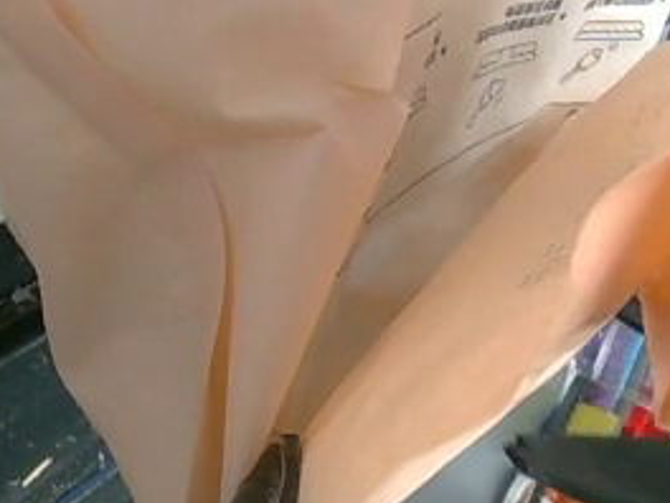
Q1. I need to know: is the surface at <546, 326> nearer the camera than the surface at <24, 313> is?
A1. yep

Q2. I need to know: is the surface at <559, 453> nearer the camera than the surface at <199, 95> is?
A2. nope

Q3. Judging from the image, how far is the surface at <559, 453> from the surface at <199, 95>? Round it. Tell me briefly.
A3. Just about 0.15 m.

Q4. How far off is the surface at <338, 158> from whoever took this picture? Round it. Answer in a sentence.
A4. It's 0.15 m away.

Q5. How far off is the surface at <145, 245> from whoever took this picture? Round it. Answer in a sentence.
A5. I'd estimate 0.16 m.

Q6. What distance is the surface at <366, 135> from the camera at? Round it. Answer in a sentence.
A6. The surface at <366, 135> sits about 0.15 m away.

